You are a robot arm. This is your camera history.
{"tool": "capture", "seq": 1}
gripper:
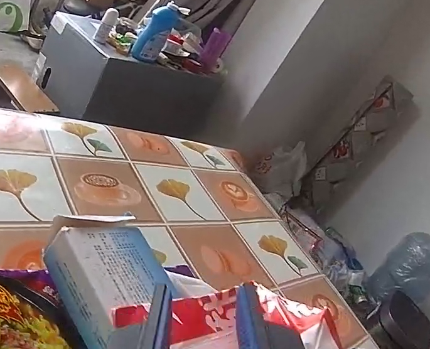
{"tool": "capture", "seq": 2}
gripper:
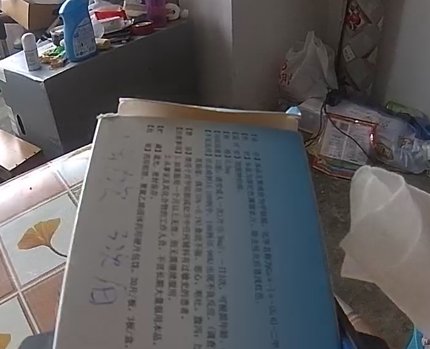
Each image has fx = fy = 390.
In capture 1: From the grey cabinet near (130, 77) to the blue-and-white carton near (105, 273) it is ninety-four centimetres.
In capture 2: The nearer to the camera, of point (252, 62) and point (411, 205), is point (411, 205).
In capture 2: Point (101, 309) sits eight centimetres from the camera.
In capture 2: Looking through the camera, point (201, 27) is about one hundred thirty-two centimetres away.
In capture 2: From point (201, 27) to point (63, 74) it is fifty-nine centimetres.
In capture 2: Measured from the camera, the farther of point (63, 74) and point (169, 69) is point (169, 69).
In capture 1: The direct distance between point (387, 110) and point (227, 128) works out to sixty-nine centimetres.
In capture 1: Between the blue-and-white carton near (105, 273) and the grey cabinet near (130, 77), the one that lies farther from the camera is the grey cabinet.
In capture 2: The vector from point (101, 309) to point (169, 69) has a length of one hundred twenty-two centimetres.
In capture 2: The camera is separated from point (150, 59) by one hundred fourteen centimetres.
